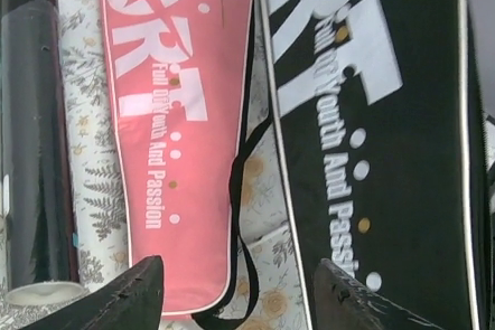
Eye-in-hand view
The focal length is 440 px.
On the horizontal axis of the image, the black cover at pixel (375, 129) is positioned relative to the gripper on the right.
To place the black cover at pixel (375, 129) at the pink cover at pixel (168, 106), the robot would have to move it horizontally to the left in the image.
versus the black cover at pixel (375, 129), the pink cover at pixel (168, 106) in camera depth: farther
